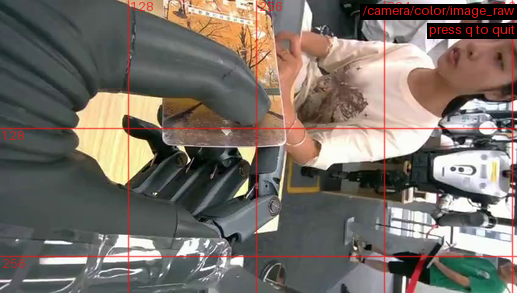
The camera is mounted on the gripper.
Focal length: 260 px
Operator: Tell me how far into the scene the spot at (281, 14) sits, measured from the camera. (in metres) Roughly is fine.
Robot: approximately 0.53 m
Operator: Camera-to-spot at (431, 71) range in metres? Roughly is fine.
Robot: approximately 0.68 m
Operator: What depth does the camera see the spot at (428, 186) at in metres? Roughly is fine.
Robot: approximately 1.75 m
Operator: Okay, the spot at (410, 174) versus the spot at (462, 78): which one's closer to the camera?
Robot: the spot at (462, 78)
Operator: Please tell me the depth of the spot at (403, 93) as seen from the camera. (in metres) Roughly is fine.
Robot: approximately 0.70 m
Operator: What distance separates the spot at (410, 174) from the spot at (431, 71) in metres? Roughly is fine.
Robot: approximately 1.29 m
